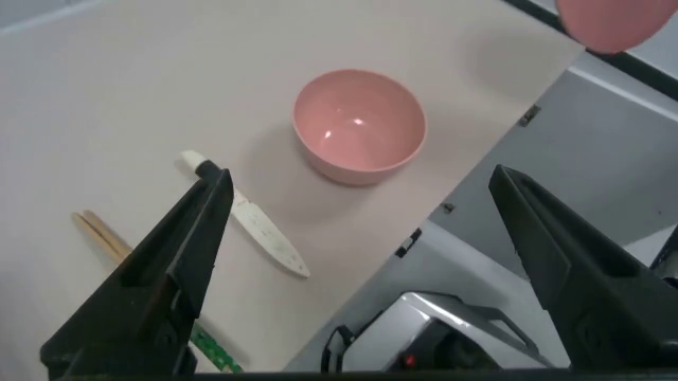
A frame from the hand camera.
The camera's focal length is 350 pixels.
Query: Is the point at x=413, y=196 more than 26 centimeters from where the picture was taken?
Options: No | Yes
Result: Yes
